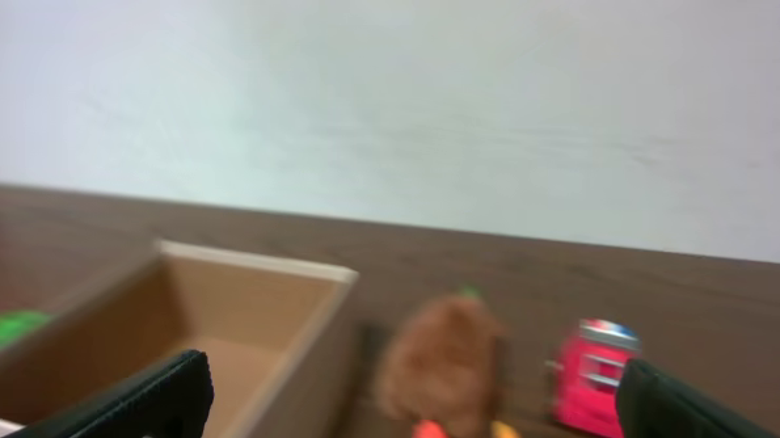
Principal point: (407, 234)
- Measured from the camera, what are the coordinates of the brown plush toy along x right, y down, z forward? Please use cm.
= (2.0, 10.2, 30.9)
